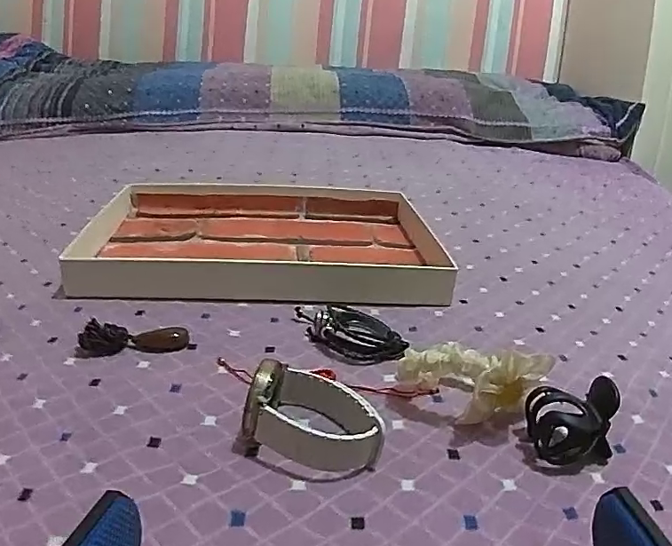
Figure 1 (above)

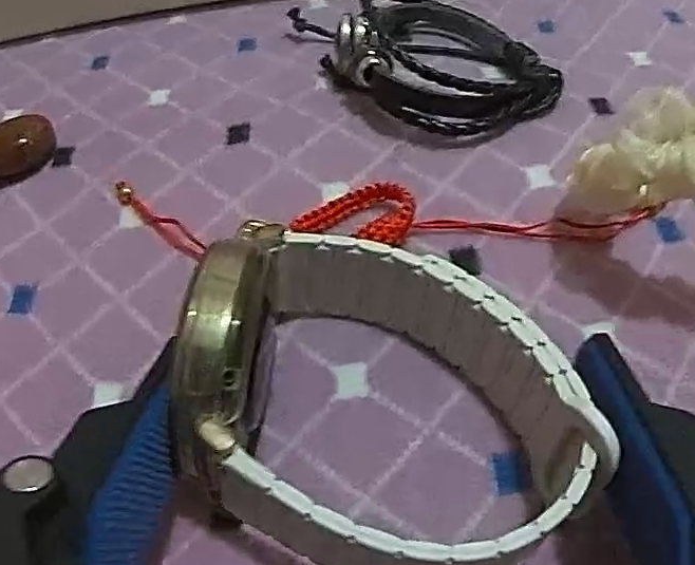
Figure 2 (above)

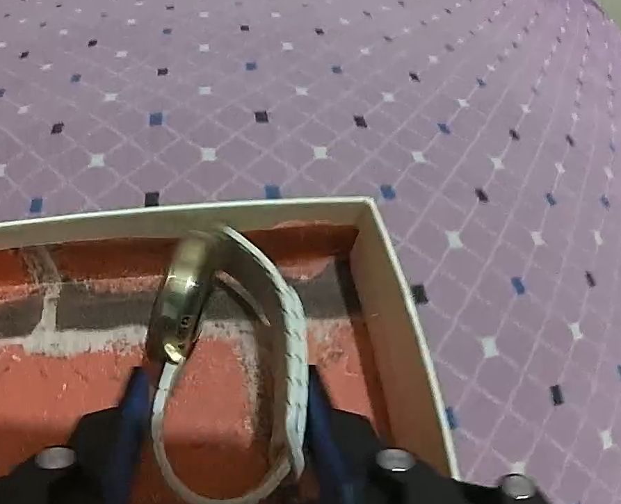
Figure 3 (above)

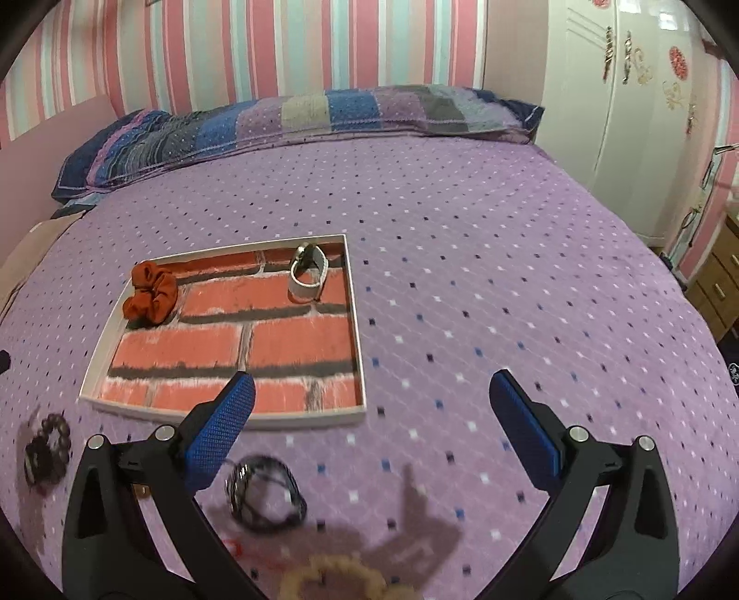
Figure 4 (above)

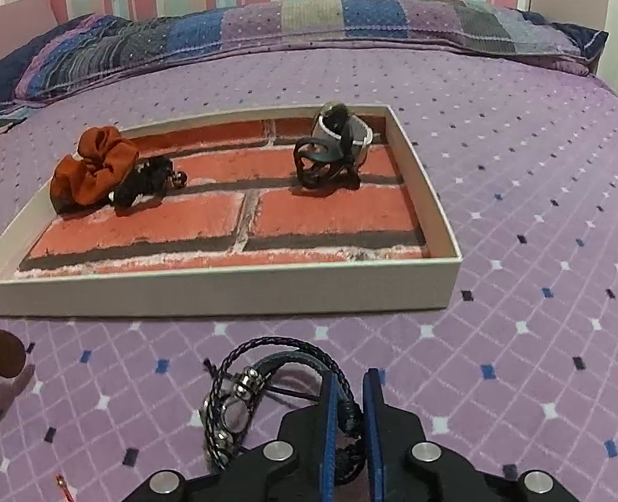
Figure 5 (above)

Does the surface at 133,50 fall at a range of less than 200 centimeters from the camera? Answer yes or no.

Yes.

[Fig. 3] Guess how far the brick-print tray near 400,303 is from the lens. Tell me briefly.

About 13.1 centimeters.

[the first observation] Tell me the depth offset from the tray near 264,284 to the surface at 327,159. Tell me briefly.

Just about 53.7 centimeters.

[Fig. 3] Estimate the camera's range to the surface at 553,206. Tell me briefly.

Looks like 21.6 centimeters.

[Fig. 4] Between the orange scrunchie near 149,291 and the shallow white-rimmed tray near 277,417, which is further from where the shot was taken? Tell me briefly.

The orange scrunchie, by depth.

